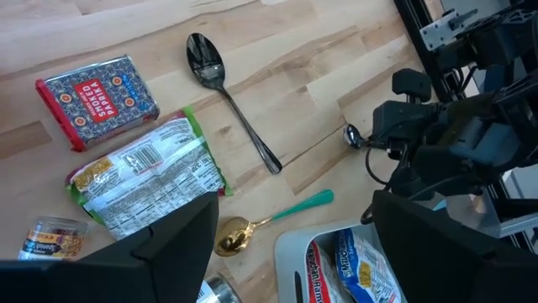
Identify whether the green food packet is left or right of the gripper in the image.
left
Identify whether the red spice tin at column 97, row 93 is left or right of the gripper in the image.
left
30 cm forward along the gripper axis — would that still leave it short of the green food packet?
nope
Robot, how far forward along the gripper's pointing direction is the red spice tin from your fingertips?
15.5 cm
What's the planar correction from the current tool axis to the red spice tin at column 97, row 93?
left by 17.1 cm, up by 2.3 cm
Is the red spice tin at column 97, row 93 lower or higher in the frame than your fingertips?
higher
